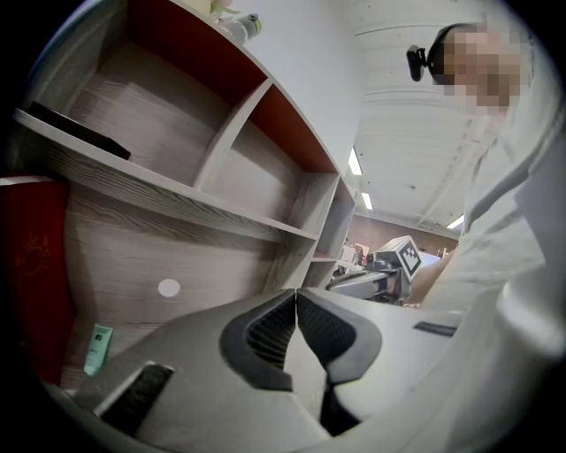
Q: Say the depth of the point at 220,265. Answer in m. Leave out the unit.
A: 0.316
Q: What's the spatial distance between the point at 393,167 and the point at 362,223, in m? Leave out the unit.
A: 3.315
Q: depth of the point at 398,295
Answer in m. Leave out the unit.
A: 0.173
